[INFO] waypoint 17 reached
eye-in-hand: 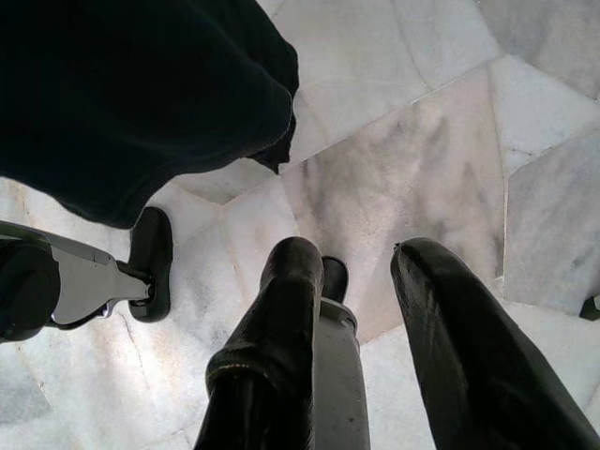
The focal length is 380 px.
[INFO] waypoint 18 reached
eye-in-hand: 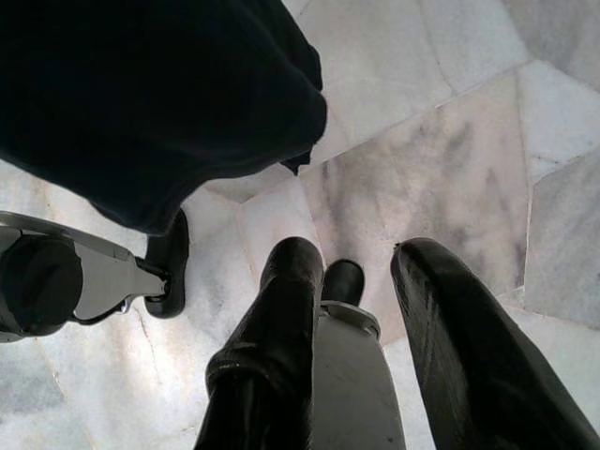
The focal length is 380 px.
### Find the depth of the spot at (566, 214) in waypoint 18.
around 59.7 cm

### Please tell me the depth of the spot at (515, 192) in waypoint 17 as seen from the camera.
around 61.6 cm

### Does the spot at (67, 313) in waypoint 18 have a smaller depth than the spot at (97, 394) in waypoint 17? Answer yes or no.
yes

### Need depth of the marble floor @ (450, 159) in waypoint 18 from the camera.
around 61.5 cm

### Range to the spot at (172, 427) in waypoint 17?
around 65.9 cm

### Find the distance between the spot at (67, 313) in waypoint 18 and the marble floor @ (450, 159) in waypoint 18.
around 56.1 cm

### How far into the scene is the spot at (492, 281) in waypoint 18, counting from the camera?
around 60.8 cm

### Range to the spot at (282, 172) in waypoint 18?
around 64.2 cm

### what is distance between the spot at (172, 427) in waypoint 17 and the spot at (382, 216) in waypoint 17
around 51.6 cm

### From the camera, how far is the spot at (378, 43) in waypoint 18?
around 63.2 cm

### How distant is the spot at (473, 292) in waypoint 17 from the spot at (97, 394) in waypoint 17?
around 77.2 cm

